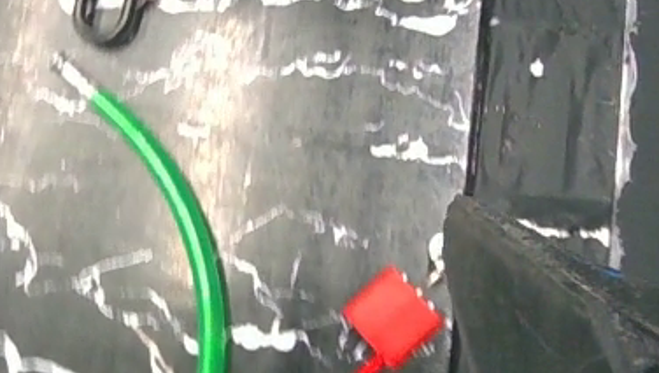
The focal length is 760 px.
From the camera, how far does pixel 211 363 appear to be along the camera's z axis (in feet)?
1.124

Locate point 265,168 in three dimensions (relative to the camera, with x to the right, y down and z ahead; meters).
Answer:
(-0.032, -0.009, 0.368)

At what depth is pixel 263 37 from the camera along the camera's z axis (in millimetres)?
376

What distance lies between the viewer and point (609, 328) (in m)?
0.092

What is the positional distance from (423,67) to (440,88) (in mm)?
13

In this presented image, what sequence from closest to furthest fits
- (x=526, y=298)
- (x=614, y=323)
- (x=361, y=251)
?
(x=614, y=323) < (x=526, y=298) < (x=361, y=251)

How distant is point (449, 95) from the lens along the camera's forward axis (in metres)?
0.372

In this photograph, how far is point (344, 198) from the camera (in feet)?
1.200

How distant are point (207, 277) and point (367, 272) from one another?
2.91 inches

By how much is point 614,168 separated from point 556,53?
0.197ft

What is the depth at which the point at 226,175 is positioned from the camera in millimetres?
367

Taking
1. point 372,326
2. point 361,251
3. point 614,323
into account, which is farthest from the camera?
point 361,251

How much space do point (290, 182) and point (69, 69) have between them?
0.126 meters

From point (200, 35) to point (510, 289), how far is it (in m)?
0.286

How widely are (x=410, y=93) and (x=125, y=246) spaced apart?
0.514 feet

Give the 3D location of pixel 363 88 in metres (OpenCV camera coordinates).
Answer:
(0.016, -0.048, 0.372)

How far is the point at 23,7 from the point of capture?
0.379 metres

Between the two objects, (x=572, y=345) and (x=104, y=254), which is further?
(x=104, y=254)

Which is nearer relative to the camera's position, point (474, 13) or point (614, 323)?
point (614, 323)

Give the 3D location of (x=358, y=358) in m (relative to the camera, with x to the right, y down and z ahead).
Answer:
(0.012, 0.077, 0.357)

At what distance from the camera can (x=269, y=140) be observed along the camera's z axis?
36.9 cm

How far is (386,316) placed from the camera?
339 millimetres

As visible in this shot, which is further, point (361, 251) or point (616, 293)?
point (361, 251)
